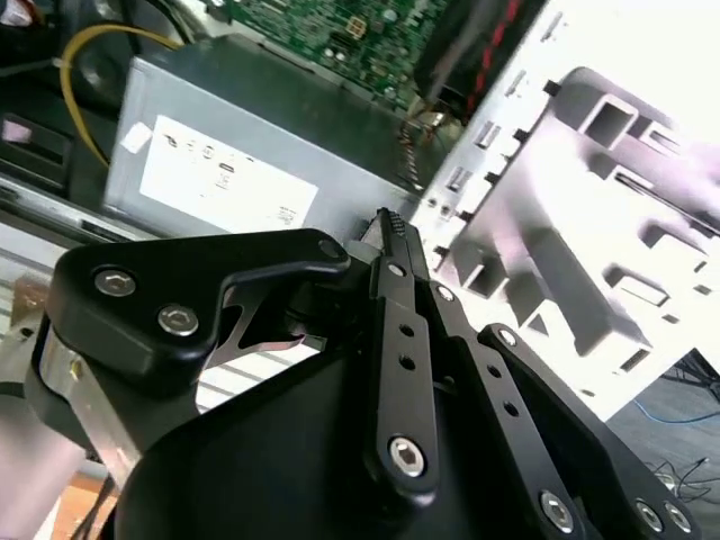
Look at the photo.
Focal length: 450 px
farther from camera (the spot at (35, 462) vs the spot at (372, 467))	the spot at (35, 462)
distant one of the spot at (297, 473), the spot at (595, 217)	the spot at (595, 217)
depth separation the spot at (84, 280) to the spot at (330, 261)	0.04 m
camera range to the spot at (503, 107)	0.18 m
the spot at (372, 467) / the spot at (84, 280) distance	0.06 m
